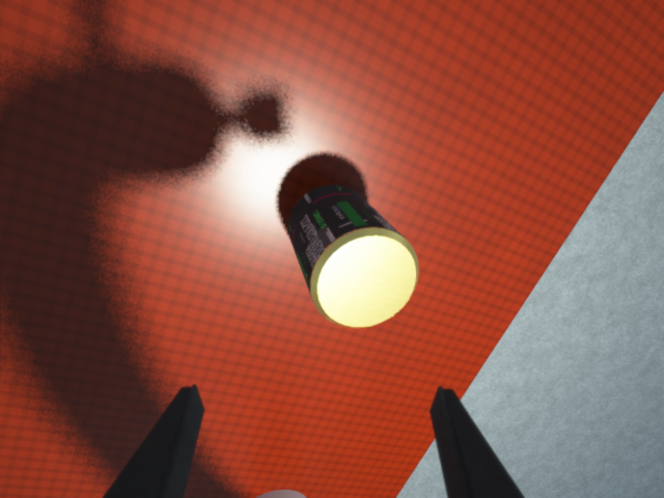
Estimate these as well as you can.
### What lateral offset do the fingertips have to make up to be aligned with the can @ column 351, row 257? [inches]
Should be 0.7 inches right.

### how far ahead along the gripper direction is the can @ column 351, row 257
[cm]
Something like 11.7 centimeters.

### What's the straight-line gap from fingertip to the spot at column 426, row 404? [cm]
The gap is 39.5 centimeters.

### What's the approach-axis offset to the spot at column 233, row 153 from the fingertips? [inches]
Looks like 8.6 inches.

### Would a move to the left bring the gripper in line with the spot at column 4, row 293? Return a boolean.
True

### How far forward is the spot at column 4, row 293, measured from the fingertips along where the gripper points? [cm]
Roughly 15.3 centimeters ahead of the tips.

